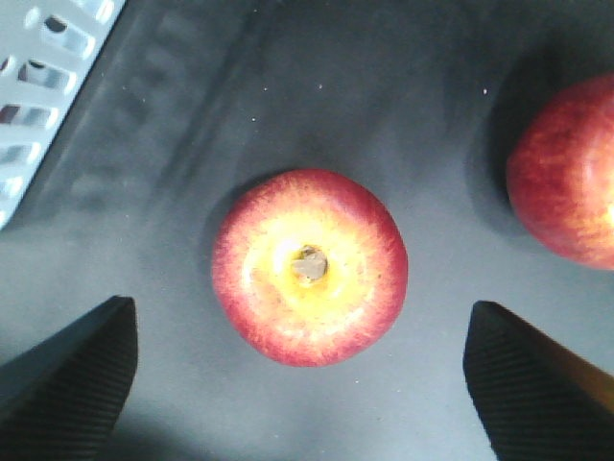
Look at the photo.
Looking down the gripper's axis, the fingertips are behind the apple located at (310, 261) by 2.0 inches.
